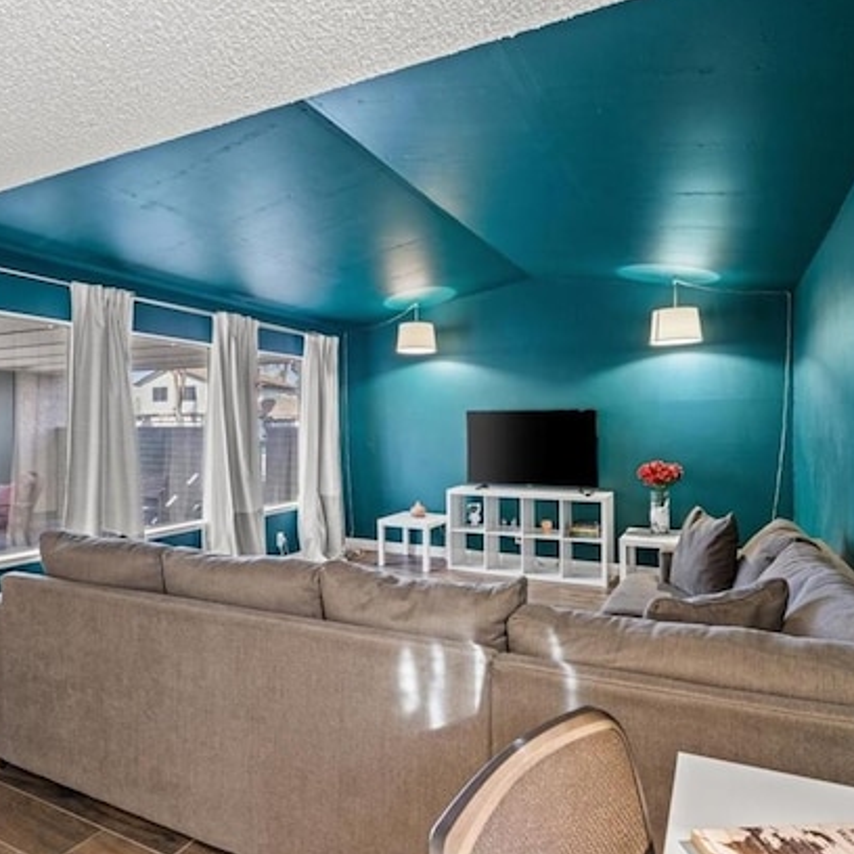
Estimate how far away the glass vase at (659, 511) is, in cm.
509.4
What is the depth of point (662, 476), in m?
5.062
